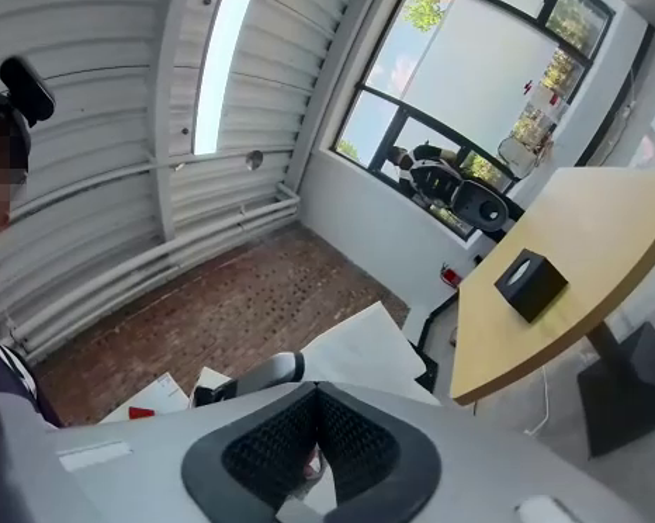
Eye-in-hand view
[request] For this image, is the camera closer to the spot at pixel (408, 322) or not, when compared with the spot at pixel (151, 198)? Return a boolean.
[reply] False
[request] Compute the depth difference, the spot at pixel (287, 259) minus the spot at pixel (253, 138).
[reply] Approx. 0.59 meters
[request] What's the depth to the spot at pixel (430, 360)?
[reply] Approx. 1.78 meters
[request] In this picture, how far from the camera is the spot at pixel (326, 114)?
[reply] Approx. 2.35 meters
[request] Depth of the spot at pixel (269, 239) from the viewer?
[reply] Approx. 2.73 meters
